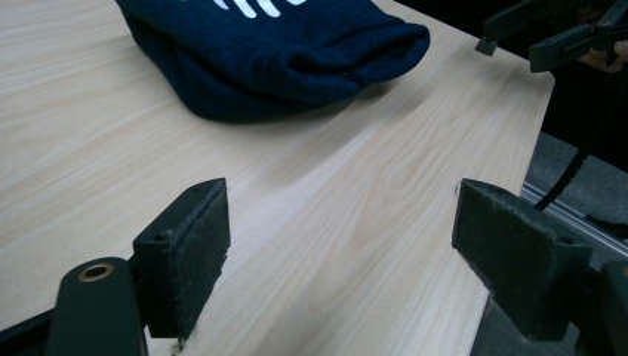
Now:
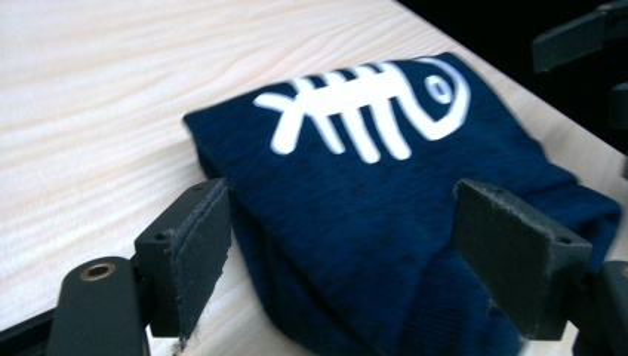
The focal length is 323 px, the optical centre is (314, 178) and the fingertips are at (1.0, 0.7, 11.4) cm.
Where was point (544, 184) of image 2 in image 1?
[373, 22]
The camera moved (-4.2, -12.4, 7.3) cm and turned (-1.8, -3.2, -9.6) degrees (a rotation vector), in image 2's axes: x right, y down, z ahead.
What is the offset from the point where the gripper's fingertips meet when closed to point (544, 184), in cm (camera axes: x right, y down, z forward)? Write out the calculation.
Same point in image 1: (373, 22)
Lens distortion: small
Without the rotation = (373, 22) rotated by (1.8, 3.2, 9.6) degrees = (420, 21)
Disparity in y = 21 - 184 = -163 px
Pixels from centre = 21 - 178 = -157 px
Depth = (focal length * move down - pixels from centre * move ahead) / disparity = (323 * (-12.4) - (-157) * 7.3) / (-163) = (-4005.2 - (-1146.1)) / (-163) = -2859.1 / (-163) = 17.5 cm
Right of the camera = (x - centre x) * depth / focal length = (544 - 314) * 17.5 / 323 = 12.5 cm
Down from the camera = (y - centre y) * depth / focal length = (184 - 178) * 17.5 / 323 = 0.3 cm
From the fingertips = (right, down, depth) - fingertips = (12.5, 0.3, 17.5) - (1.0, 0.7, 11.4) = (11.5, -0.4, 6.1) cm
Between the fingers? no
